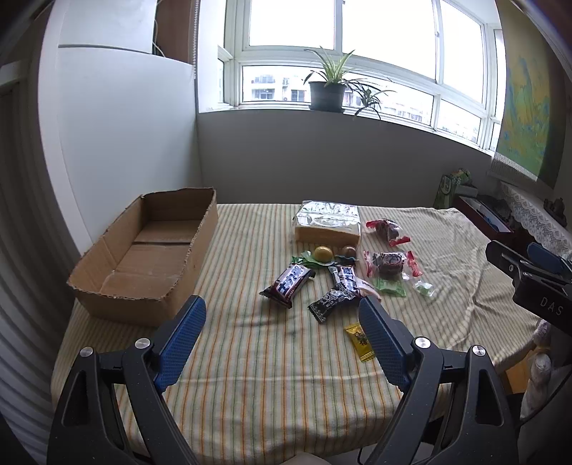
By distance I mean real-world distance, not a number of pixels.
- point (421,94)–point (265,269) distance: 186.7 centimetres.
- viewer distance to point (144,273): 27.6 centimetres.
- far object point (249,97) vs point (348,384): Point (249,97).
- camera depth of point (397,278): 28.5 centimetres.
- point (227,263) distance from lens: 31.0 centimetres.
- point (265,269) distance from viewpoint: 30.5 centimetres.
